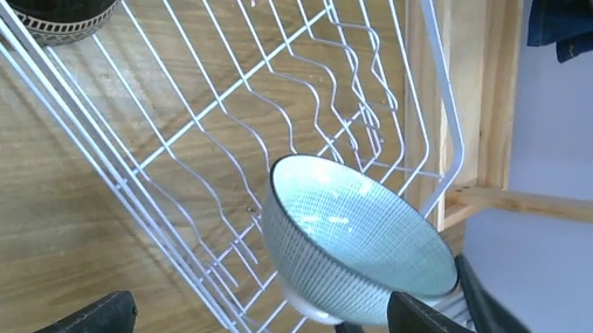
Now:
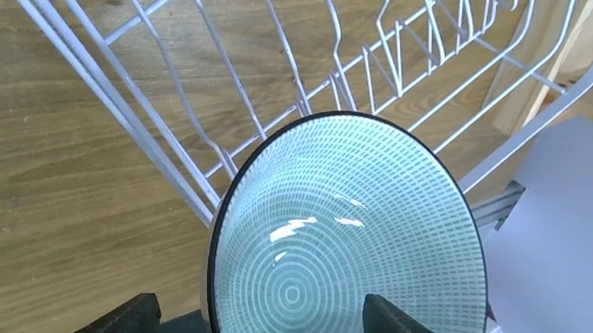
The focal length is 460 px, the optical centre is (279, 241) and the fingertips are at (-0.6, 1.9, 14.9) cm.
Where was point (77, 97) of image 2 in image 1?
[97, 234]
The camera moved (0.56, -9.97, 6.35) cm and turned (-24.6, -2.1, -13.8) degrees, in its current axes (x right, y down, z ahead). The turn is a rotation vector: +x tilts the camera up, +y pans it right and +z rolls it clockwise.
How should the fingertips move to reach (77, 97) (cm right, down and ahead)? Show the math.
Same point in image 1: (97, 234)
Lens distortion: small
With the camera's turn undone = (97, 234) rotated by (24.6, 2.1, 13.8) degrees = (128, -24)
Disparity in y = -24 - 97 = -121 px
Pixels from centre = -24 - 241 = -265 px
Depth = (focal length * move down - pixels from centre * move ahead) / disparity = (460 * (-9.97) - (-265) * 6.35) / (-121) = (-4586.2 - (-1682.75)) / (-121) = -2903.45 / (-121) = 24.0 cm
Right of the camera = (x - centre x) * depth / focal length = (77 - 279) * 24.0 / 460 = -10.5 cm
Down from the camera = (y - centre y) * depth / focal length = (97 - 241) * 24.0 / 460 = -7.5 cm
Offset = (right, down, depth) - fingertips = (-10.5, -7.5, 24.0) - (-0.6, 1.9, 14.9) = (-9.9, -9.4, 9.1) cm
Would the fingertips close on that exact spot? no
